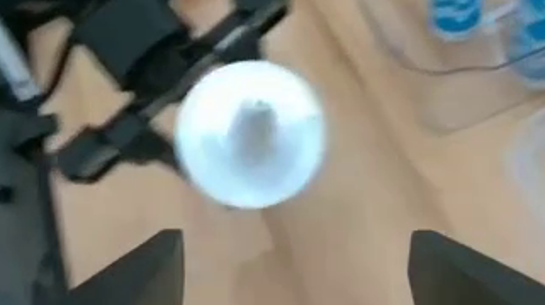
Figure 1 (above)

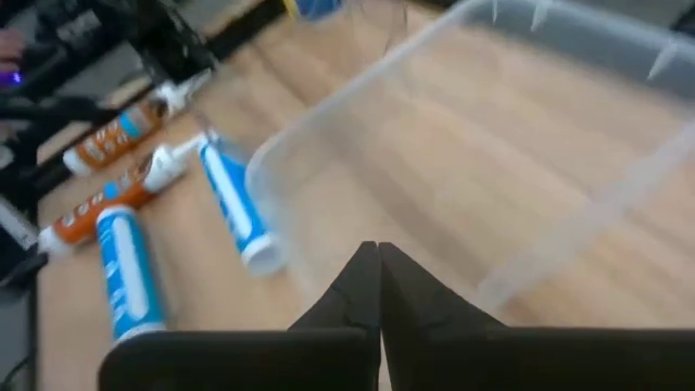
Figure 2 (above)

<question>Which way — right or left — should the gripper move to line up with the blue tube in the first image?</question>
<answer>right</answer>
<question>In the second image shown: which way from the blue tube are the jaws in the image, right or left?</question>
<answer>right</answer>
